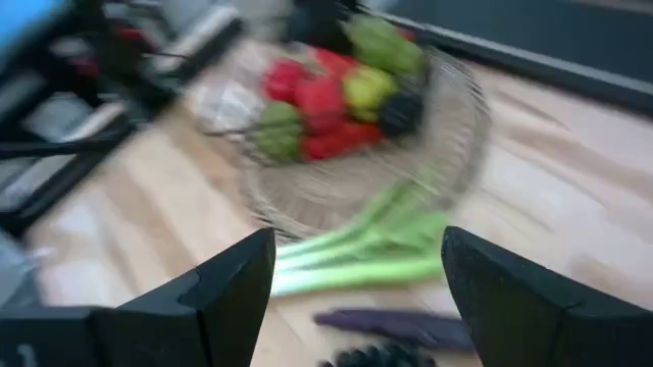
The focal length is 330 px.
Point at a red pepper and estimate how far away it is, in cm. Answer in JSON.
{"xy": [287, 71], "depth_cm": 50.5}
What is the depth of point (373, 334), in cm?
35.0
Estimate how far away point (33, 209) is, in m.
0.691
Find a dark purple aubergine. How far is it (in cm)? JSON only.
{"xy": [436, 331], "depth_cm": 30.9}
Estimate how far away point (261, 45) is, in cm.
73.0
